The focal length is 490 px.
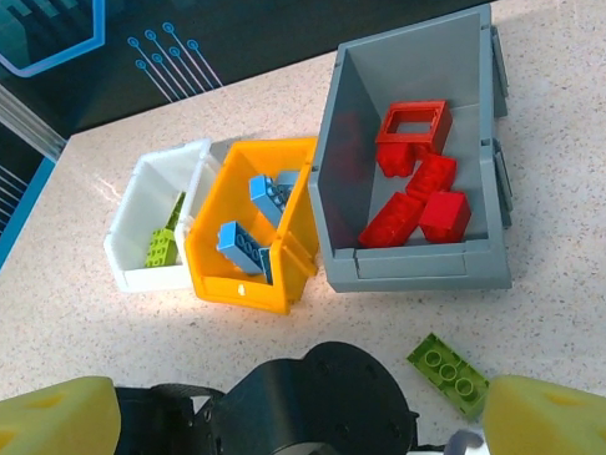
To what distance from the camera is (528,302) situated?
1.324 feet

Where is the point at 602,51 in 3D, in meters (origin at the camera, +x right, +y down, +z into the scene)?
(0.311, -0.182, 0.504)

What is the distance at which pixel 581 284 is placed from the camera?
0.392m

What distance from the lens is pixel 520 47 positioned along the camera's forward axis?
558 millimetres

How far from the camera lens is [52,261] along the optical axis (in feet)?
2.466

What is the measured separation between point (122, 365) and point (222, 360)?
14.1 centimetres

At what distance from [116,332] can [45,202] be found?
1.293 ft

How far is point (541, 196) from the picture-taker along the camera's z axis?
1.472 ft

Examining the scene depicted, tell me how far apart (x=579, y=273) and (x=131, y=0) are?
678 millimetres

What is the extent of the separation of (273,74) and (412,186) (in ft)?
1.212

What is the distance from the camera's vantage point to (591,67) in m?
0.500

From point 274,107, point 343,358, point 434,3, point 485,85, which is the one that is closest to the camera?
point 343,358

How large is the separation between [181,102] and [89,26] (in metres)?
0.183

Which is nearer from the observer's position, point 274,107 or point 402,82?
point 402,82

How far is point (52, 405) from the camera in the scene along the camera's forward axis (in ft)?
0.252

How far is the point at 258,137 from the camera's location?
2.252 feet

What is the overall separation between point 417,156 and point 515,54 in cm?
17.6

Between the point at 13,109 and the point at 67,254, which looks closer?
the point at 67,254

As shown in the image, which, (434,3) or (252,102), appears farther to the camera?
(252,102)

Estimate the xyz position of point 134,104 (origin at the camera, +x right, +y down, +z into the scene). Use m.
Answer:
(-0.309, -0.226, 0.879)

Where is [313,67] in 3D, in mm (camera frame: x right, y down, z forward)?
(15, -237, 721)

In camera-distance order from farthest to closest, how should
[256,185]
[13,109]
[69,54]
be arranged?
[13,109] → [69,54] → [256,185]

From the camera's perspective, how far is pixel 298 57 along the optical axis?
0.742m
